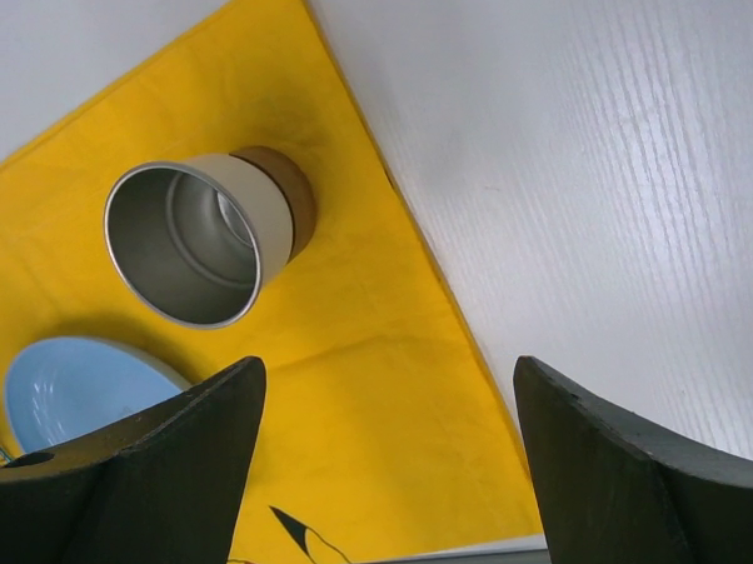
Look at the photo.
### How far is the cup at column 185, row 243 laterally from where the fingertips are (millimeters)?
113 to the left

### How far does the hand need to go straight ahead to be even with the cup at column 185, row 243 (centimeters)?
11.3

